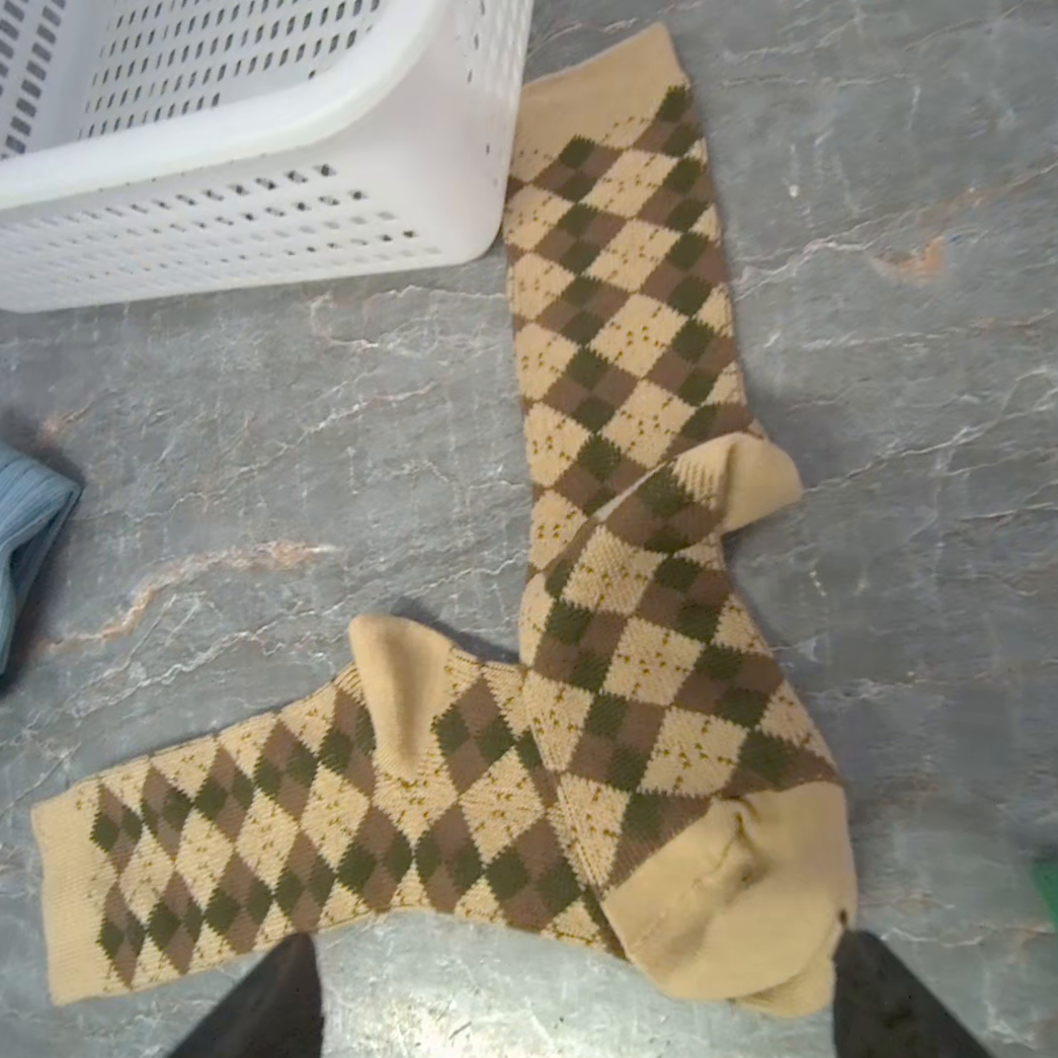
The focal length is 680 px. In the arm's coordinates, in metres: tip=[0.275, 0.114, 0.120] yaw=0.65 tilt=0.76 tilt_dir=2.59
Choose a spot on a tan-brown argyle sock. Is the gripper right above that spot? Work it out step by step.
Tan-brown argyle sock: pixel (597, 795)
Where the gripper would land: (690, 879)
Error right in the picture ~ -0.028 m
Error up in the picture ~ 0.020 m
Picture right, in the arm's axes = (cos(yaw), sin(yaw)) = (cos(0.65), sin(0.65)) = (0.796, 0.605)
Picture up, in the arm's axes = (-sin(yaw), cos(yaw)) = (-0.605, 0.796)
Move = error right * picture right + error up * picture up = -0.028 * (0.796, 0.605) + 0.020 * (-0.605, 0.796) = (-0.034, -0.001) m
Goal = tip + move = (0.275, 0.114) + (-0.034, -0.001) = (0.241, 0.113) m
Length of the move = sqrt((-0.034)**2 + (-0.001)**2) = 0.034 m
Lined up (within 0.02 m)? 0.034 >= 0.02, so no
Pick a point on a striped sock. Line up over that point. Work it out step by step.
Striped sock: pixel (3, 499)
Where the gripper would land: (690, 879)
Error right in the picture ~ -0.295 m
Error up in the picture ~ 0.129 m
Picture right, in the arm's axes = (cos(yaw), sin(yaw)) = (cos(0.65), sin(0.65)) = (0.796, 0.605)
Picture up, in the arm's axes = (-sin(yaw), cos(yaw)) = (-0.605, 0.796)
Move = error right * picture right + error up * picture up = -0.295 * (0.796, 0.605) + 0.129 * (-0.605, 0.796) = (-0.313, -0.076) m
Goal = tip + move = (0.275, 0.114) + (-0.313, -0.076) = (-0.038, 0.038) m
Length of the move = sqrt((-0.313)**2 + (-0.076)**2) = 0.322 m
Already lined up (within 0.02 m)? 0.322 >= 0.02, so no
